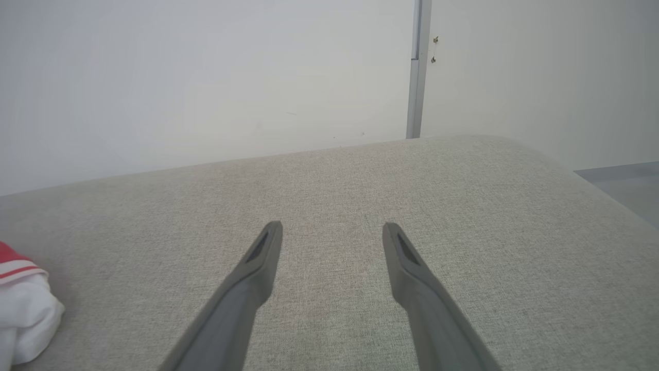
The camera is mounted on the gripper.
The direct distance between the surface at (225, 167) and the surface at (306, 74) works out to 9.8 in.
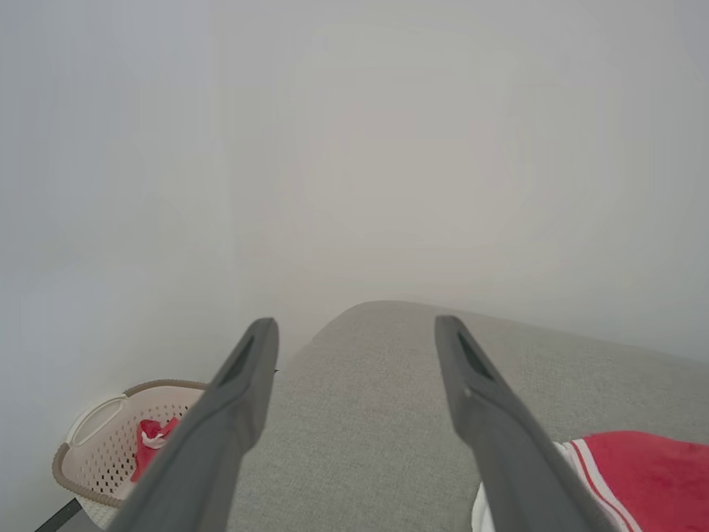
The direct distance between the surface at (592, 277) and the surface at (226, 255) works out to 26.1 in.
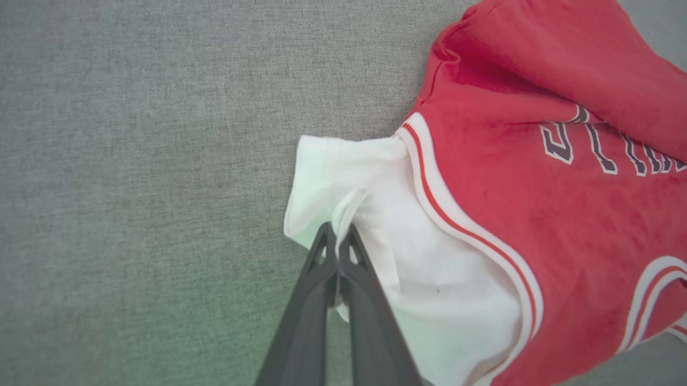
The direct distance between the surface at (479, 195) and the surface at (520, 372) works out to 3.5 in.
